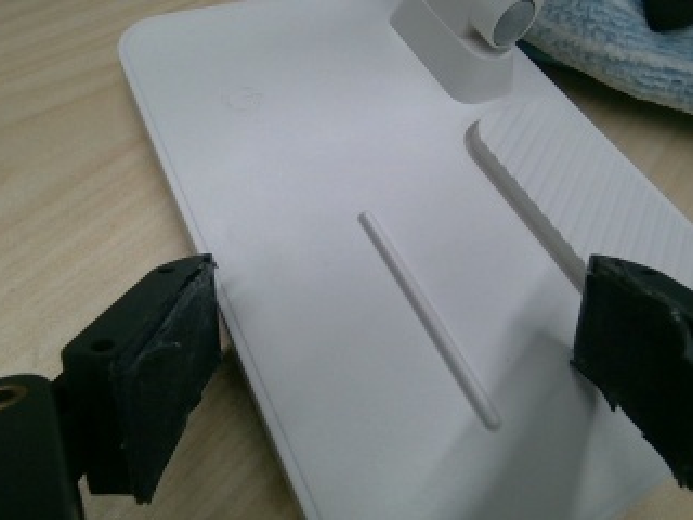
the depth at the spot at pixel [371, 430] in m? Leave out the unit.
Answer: 0.084
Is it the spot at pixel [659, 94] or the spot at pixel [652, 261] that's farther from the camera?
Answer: spot at pixel [659, 94]
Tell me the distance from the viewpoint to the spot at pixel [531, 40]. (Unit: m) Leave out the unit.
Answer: 0.172
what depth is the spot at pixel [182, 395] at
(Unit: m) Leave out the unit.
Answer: 0.074
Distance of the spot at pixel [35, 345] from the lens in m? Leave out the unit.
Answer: 0.102
